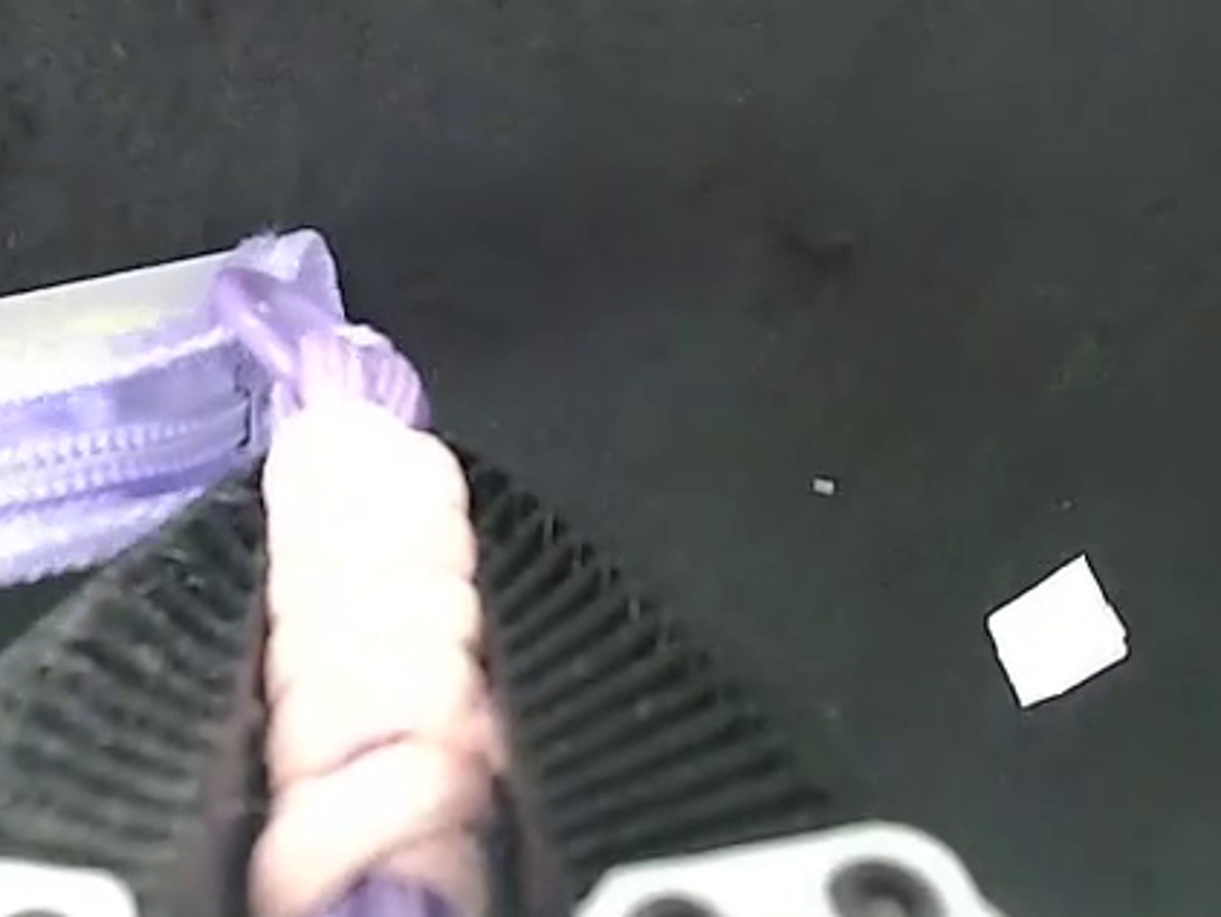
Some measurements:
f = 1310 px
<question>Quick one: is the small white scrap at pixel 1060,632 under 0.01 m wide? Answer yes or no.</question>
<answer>No</answer>
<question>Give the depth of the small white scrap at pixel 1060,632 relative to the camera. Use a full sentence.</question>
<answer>The small white scrap at pixel 1060,632 is at a depth of 0.263 m.</answer>
